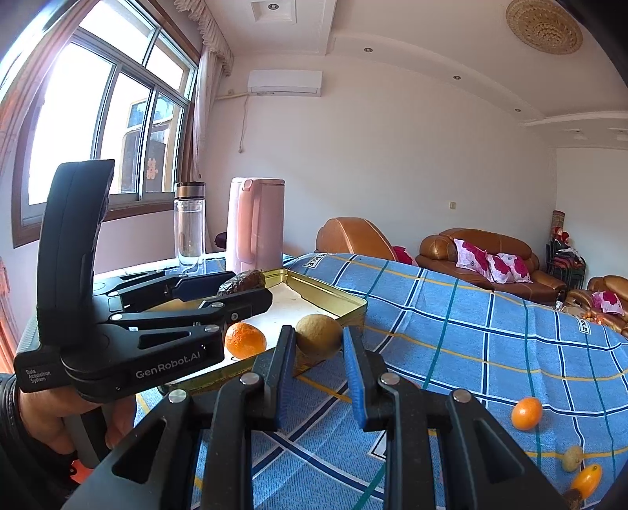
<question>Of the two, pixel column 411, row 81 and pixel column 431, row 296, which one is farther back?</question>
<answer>Pixel column 411, row 81</answer>
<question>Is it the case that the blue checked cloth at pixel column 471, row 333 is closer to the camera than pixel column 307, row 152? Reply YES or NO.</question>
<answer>YES</answer>
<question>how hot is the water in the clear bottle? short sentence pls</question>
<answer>I can't tell the water's temperature from a photo.</answer>
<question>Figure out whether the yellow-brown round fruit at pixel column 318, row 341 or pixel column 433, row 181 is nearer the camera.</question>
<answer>The yellow-brown round fruit at pixel column 318, row 341</answer>
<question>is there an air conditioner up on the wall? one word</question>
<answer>Yes</answer>
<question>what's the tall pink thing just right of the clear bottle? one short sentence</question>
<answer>It's a pink jug or kettle with a handle.</answer>
